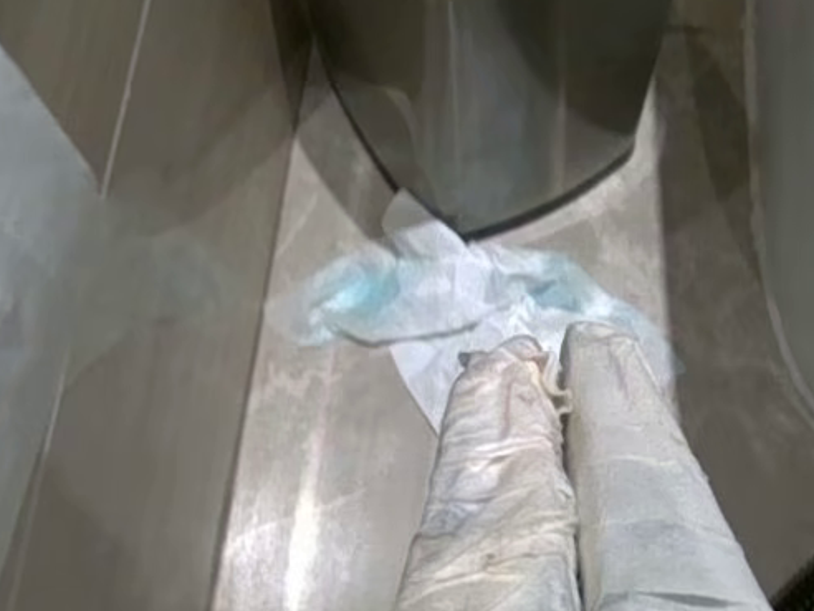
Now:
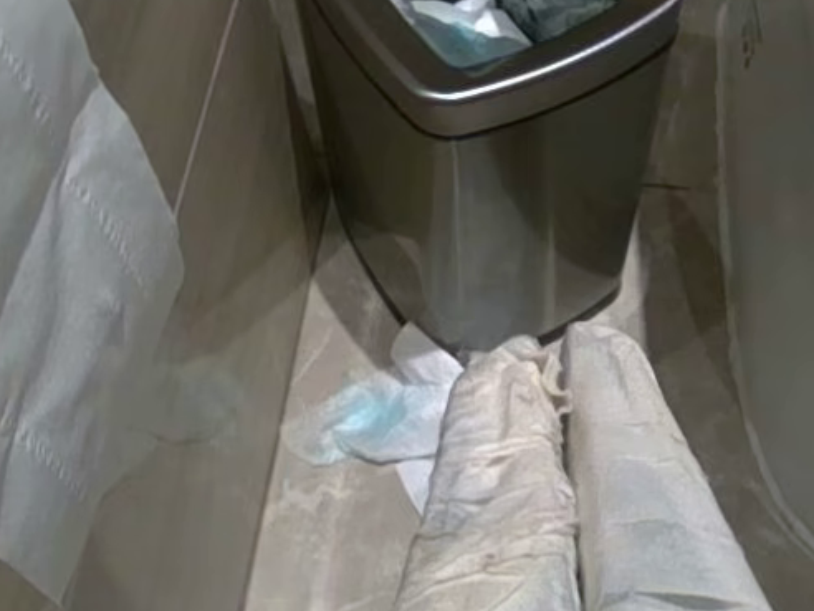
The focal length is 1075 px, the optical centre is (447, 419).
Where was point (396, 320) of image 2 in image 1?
[387, 186]
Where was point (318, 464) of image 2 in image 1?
[306, 346]
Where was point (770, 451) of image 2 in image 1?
[793, 330]
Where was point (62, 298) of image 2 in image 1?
out of view
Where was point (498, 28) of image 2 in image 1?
out of view
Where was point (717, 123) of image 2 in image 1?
out of view
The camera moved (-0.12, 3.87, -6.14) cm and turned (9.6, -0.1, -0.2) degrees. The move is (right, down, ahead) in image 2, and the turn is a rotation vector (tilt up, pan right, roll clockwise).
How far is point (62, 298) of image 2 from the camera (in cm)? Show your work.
Same point in image 1: out of view, so can't triangulate
Depth by eye ≈ 23.6 cm
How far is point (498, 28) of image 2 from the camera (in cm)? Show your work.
Same point in image 1: out of view, so can't triangulate
Depth by eye ≈ 73.0 cm
